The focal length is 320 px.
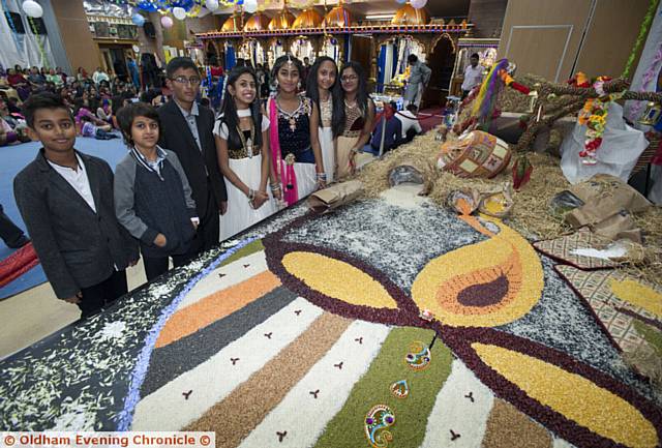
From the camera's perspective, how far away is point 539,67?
161 inches

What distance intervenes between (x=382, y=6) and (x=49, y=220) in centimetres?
1171

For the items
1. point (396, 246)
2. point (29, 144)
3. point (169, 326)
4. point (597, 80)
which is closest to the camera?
point (169, 326)

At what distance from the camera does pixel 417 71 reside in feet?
24.9

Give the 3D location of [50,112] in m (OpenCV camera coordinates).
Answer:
(-1.05, -0.42, 1.19)

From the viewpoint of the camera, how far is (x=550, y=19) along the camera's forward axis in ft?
12.6

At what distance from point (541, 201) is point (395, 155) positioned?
1.35m

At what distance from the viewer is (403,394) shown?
1.01m

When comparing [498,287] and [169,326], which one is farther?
[498,287]

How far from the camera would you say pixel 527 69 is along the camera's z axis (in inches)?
165

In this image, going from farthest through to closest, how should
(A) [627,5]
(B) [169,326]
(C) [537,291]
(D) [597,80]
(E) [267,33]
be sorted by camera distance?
(E) [267,33] → (A) [627,5] → (D) [597,80] → (C) [537,291] → (B) [169,326]

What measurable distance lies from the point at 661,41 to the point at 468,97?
1754mm

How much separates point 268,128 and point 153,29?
56.5ft

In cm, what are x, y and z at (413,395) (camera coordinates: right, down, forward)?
(26, 54, 101)

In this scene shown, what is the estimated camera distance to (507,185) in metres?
2.27

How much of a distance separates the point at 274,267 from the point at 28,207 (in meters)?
0.97

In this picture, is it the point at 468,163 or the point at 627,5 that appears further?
the point at 627,5

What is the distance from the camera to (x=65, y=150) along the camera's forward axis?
125 centimetres

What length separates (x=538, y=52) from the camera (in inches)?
159

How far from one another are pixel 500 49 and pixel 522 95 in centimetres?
94

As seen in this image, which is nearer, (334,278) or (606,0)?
(334,278)

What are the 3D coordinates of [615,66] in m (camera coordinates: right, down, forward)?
(3.27, -1.81, 3.65)

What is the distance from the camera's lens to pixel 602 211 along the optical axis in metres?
1.91
